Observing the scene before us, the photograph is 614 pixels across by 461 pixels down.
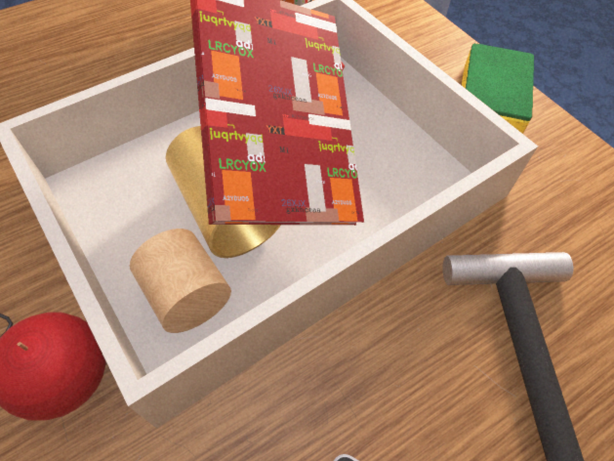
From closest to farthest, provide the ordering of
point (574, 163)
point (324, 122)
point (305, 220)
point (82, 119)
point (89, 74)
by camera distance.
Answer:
1. point (305, 220)
2. point (324, 122)
3. point (82, 119)
4. point (574, 163)
5. point (89, 74)

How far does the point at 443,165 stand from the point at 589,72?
1.735 metres

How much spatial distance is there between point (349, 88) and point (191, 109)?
191 millimetres

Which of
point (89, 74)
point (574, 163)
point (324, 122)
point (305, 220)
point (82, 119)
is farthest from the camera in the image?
point (89, 74)

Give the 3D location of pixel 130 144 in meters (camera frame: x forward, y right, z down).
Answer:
(0.524, -0.194, -0.095)

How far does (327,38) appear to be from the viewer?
45.4 centimetres

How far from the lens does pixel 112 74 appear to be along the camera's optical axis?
0.589 meters

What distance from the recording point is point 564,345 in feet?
1.351

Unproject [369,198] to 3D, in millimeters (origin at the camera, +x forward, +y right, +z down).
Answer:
(489, 64, -33)

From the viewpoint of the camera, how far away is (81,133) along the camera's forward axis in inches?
19.00

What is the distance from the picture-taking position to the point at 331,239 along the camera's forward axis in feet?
1.515

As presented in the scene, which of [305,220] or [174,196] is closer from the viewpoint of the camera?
[305,220]

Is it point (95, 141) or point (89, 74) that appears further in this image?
point (89, 74)

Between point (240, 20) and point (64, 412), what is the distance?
33.7 centimetres

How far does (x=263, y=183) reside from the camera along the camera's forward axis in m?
0.380

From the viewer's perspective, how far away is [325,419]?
0.375 meters

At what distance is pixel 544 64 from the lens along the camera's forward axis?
1878mm

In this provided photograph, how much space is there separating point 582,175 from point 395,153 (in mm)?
203

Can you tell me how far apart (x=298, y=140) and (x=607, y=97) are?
1834 mm

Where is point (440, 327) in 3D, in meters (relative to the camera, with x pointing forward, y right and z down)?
(0.418, 0.118, 0.085)

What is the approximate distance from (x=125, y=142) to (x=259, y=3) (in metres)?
0.215

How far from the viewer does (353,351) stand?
40.5 centimetres

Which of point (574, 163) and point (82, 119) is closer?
point (82, 119)
